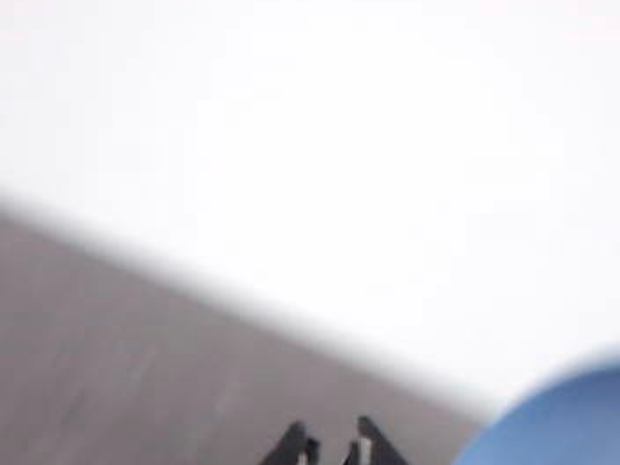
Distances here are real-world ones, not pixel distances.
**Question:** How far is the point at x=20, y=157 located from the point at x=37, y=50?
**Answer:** about 99 mm

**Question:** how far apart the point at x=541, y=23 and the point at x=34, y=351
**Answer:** about 461 mm

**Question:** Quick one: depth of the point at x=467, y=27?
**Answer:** about 663 mm

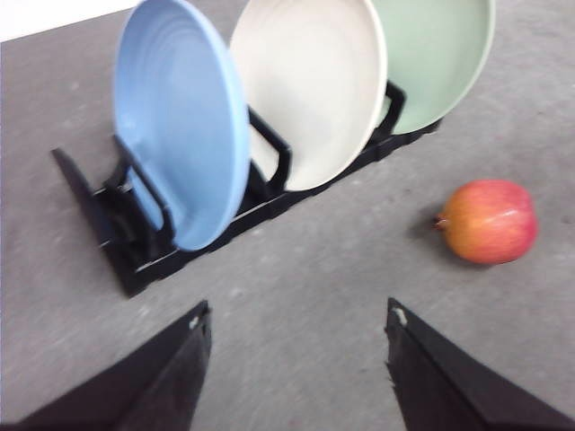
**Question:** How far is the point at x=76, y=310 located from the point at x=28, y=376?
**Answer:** about 59 mm

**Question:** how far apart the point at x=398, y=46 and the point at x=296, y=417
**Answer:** about 414 mm

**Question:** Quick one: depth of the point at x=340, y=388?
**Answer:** about 325 mm

